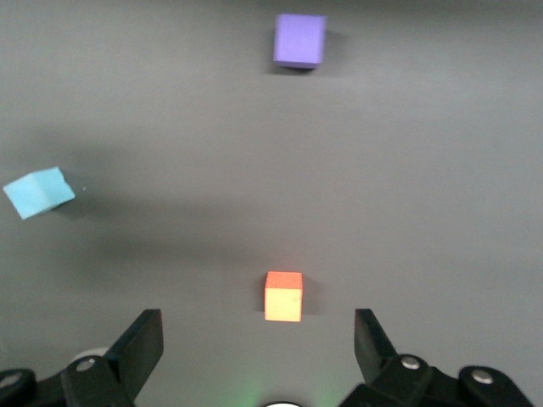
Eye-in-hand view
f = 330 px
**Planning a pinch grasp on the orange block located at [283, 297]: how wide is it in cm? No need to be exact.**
6 centimetres

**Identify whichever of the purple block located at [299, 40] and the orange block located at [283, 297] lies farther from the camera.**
The orange block

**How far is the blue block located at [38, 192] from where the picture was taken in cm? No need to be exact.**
53 centimetres

